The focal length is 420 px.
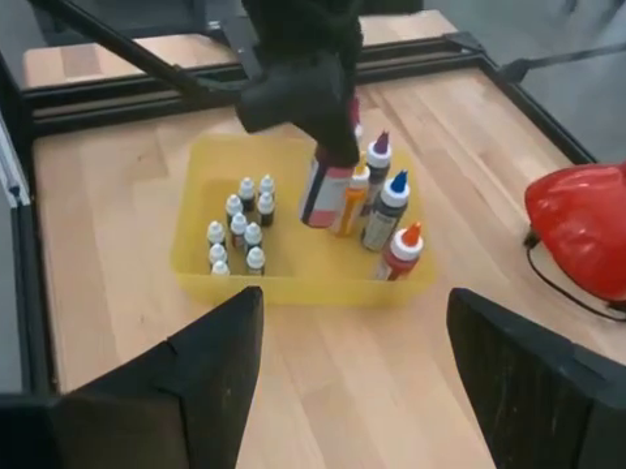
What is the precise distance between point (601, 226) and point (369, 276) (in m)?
0.23

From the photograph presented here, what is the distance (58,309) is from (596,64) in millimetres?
3071

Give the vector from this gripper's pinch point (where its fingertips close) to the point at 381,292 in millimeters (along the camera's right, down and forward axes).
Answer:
(56, 40, 315)

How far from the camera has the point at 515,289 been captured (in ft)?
1.59

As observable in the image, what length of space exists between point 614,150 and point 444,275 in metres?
2.09

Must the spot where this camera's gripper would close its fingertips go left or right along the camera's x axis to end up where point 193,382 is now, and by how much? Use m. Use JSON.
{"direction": "left", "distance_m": 0.030}

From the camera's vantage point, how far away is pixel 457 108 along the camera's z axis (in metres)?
0.68

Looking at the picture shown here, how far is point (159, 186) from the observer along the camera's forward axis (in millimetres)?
514

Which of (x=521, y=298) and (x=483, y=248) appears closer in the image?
(x=521, y=298)

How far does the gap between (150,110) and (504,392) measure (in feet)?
1.94

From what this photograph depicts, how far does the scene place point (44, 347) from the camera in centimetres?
38.9

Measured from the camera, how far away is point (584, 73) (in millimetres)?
2418

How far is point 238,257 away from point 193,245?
49 millimetres

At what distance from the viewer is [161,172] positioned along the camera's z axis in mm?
527

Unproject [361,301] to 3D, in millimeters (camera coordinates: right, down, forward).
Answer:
(52, 70, 442)

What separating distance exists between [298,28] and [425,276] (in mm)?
288

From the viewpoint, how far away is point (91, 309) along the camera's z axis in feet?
1.37

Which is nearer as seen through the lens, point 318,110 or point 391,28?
point 318,110

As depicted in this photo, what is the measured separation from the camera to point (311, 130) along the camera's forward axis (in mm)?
300

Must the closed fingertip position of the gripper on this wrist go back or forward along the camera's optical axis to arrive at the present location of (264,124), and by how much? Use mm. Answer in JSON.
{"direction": "forward", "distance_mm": 123}

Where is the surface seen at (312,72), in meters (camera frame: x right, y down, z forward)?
(0.000, -0.084, 0.217)

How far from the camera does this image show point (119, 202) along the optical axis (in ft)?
1.62

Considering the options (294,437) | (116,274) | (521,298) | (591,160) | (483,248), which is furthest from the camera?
(591,160)

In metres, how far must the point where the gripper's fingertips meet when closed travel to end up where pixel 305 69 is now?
0.15

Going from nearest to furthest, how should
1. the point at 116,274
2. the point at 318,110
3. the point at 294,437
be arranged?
the point at 318,110 → the point at 294,437 → the point at 116,274

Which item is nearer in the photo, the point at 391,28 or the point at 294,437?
the point at 294,437

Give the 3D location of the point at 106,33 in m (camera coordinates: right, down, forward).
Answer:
(-0.230, -0.225, 0.472)
